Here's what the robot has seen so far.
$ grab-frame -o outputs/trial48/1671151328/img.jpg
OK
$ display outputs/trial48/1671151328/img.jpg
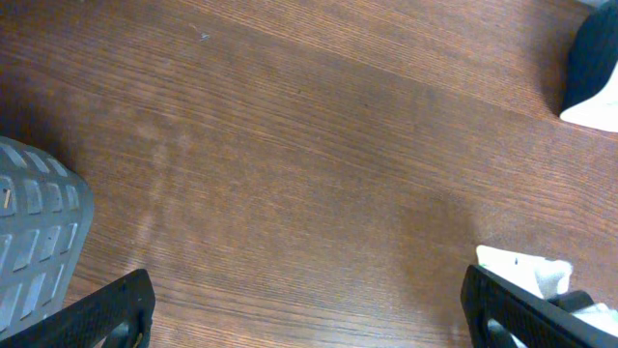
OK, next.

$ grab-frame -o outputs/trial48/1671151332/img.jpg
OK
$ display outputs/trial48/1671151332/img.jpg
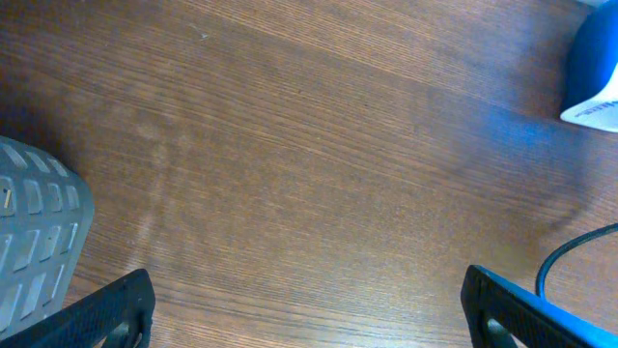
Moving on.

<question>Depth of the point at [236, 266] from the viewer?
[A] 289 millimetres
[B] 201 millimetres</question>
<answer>[A]</answer>
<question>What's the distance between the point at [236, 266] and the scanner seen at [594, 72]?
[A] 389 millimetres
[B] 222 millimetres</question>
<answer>[A]</answer>
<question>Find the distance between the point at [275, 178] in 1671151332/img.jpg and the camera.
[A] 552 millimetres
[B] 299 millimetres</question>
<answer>[B]</answer>
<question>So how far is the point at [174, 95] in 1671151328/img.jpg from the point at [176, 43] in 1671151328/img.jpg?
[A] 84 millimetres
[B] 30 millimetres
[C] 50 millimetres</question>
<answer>[C]</answer>
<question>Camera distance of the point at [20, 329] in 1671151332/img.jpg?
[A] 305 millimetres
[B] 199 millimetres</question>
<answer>[B]</answer>
